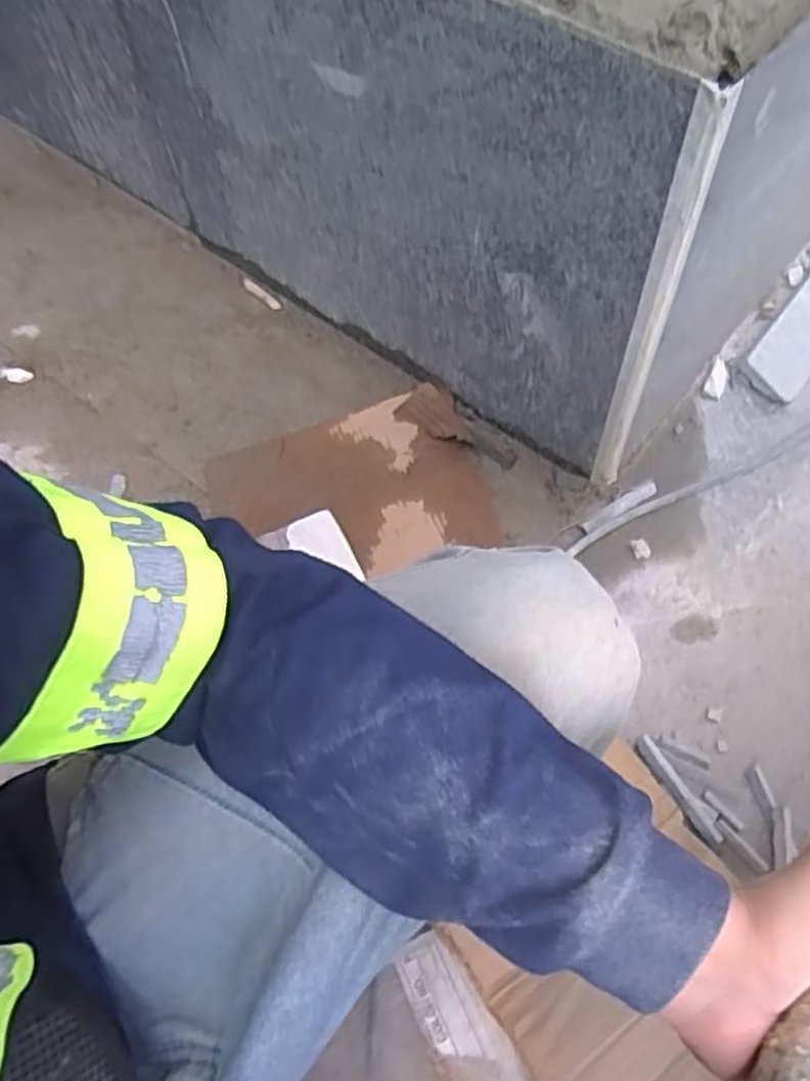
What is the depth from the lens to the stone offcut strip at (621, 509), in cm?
76.6
